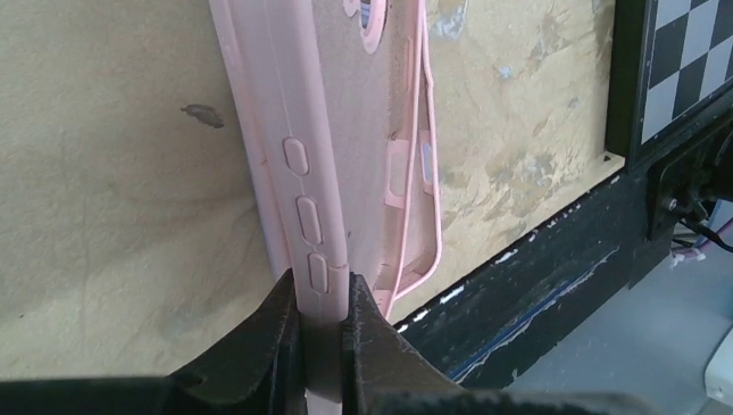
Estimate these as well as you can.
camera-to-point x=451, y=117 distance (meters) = 0.229
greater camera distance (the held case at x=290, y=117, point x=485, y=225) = point x=485, y=225
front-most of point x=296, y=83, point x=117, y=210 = point x=296, y=83
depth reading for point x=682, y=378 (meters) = 0.636
